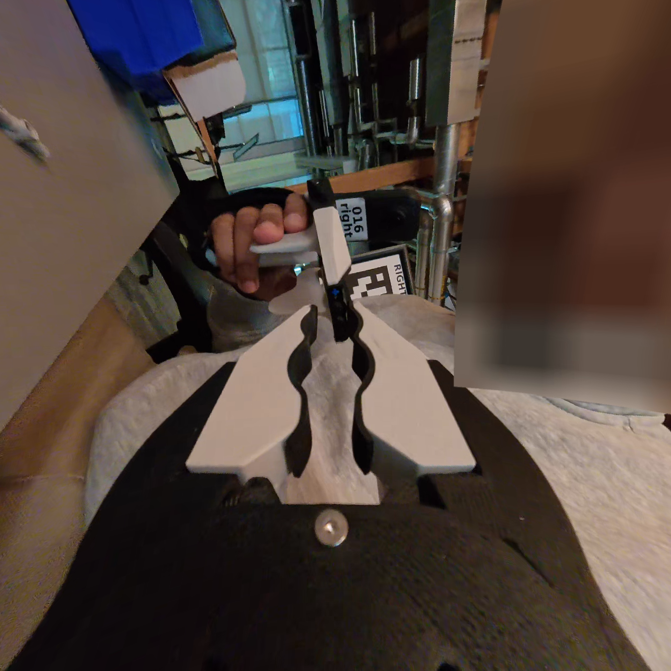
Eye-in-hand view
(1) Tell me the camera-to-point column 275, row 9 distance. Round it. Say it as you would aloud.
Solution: four hundred ninety-seven centimetres
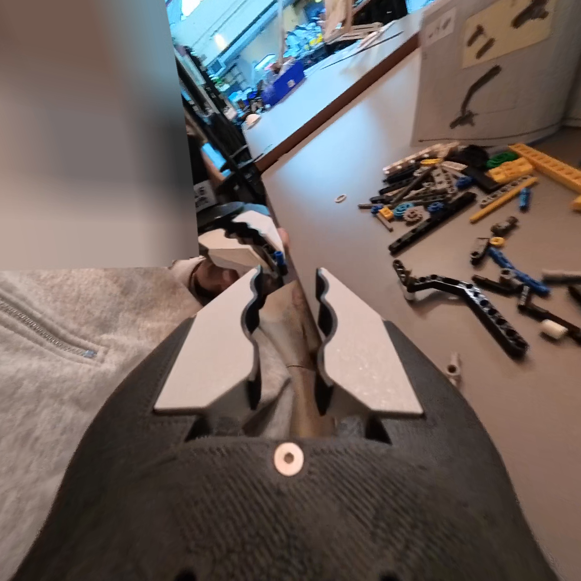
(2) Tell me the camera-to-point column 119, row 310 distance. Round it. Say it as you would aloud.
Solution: twenty-one centimetres
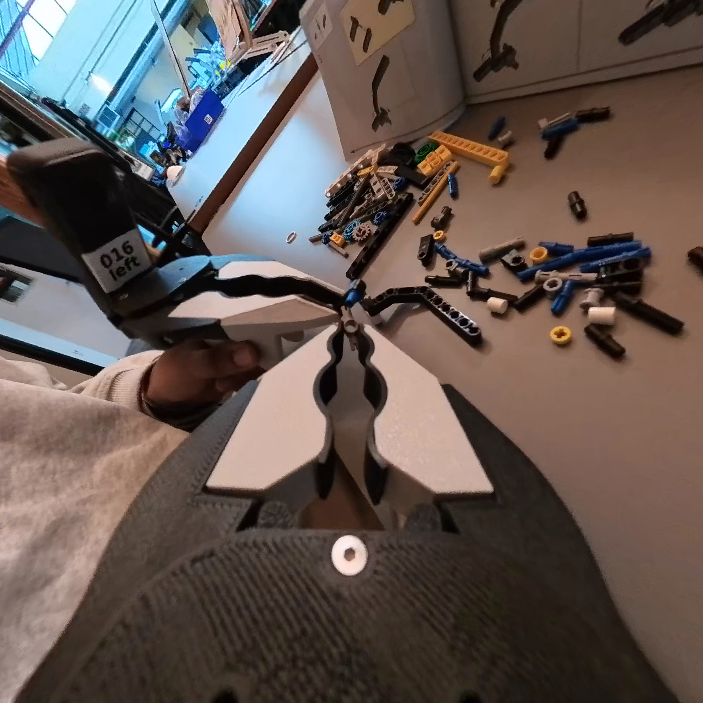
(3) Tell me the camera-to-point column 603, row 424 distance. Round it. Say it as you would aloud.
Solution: eleven centimetres
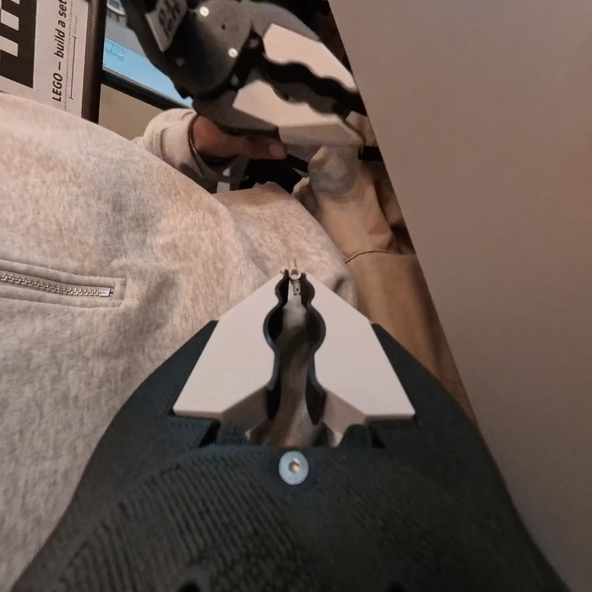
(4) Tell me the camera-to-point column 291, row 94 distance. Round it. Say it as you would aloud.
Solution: twenty-one centimetres
